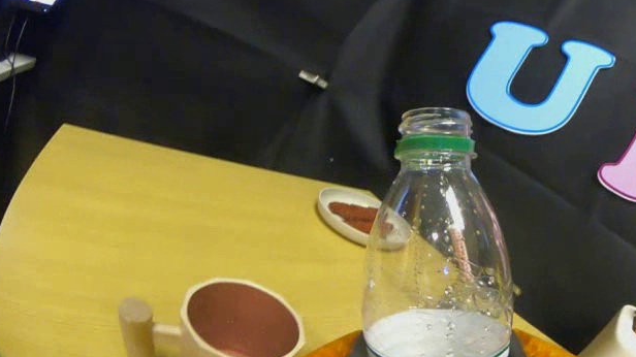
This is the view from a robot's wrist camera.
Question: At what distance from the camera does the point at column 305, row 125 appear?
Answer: 46.8in

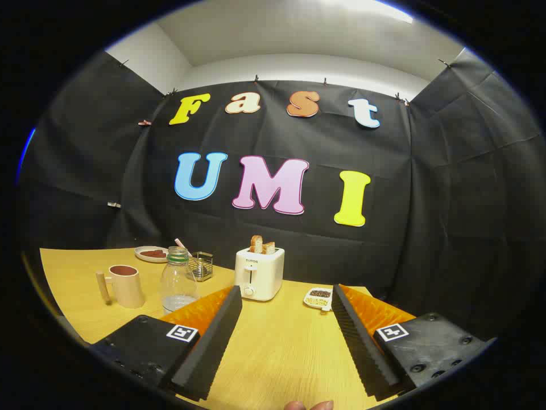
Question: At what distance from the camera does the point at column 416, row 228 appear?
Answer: 27.3in

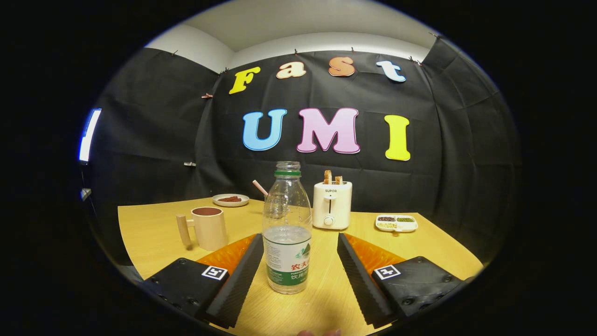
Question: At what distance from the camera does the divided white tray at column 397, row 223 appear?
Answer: 16.8in

